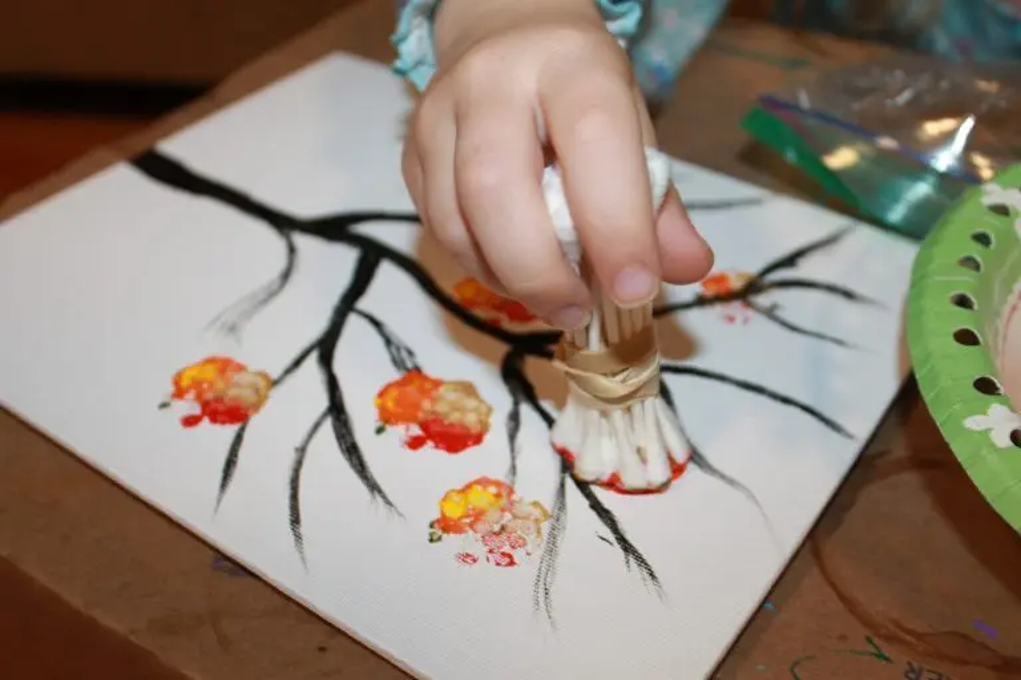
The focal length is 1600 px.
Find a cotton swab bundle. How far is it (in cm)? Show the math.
Location: (614, 375)
Edge pixels: (556, 168), (628, 492)
Span in the image = sqrt((628 - 556)**2 + (492 - 168)**2) = 332 px
Actual span ~ 7.0 cm
Distance from the camera = focal length * actual span / span in the image = 1600 * 7.0 / 332 = 33.7 cm
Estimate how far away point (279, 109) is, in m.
0.473
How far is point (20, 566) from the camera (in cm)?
33.4
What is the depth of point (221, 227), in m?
0.425
